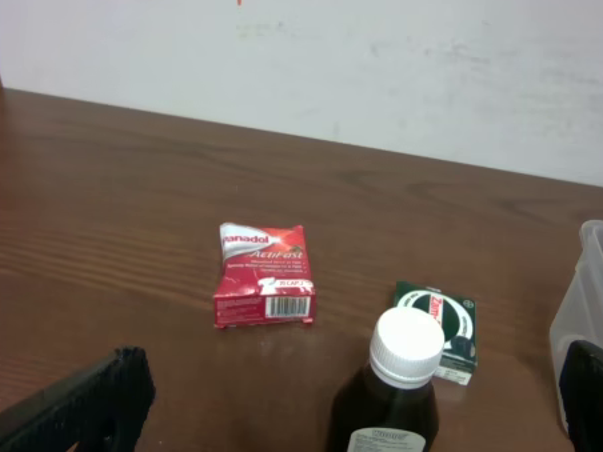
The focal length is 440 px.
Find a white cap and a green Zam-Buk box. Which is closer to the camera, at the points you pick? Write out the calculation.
White cap: pixel (406, 346), depth ≈ 17.4 cm
Green Zam-Buk box: pixel (451, 310), depth ≈ 31.7 cm
Comparison: 17.4 < 31.7
Closer to the camera: white cap
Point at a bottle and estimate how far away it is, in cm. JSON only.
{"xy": [383, 410], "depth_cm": 18.6}
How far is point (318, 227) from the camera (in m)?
0.434
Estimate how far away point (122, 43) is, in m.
0.569
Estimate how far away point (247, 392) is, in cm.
27.0
